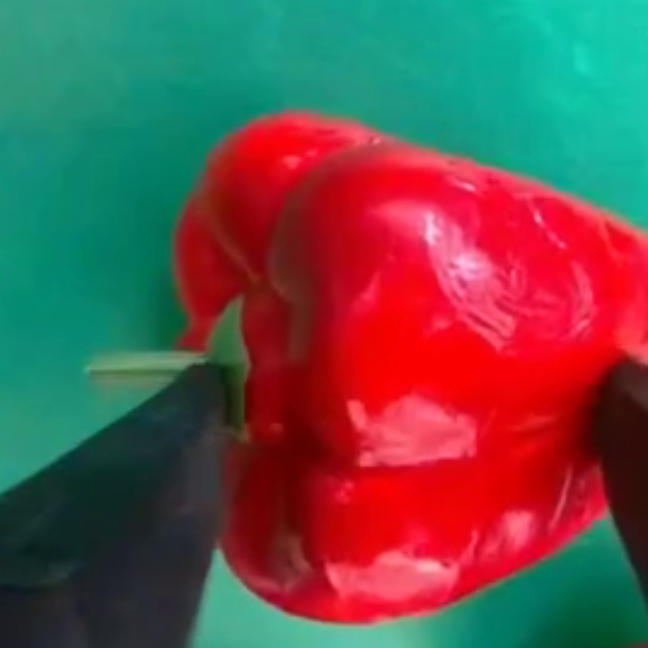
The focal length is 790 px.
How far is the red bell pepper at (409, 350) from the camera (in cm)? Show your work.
Actual size ≈ 5.8 cm
Edge pixels: (321, 617), (472, 163)
Size in pixels = √((472 - 321)² + (617 - 163)²) = 478 px
Distance = focal length · actual size / size in pixels = 790 · 5.8 / 478 = 9.6 cm
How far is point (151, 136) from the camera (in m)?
0.141
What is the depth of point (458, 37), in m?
0.149
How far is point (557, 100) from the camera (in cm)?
15.5
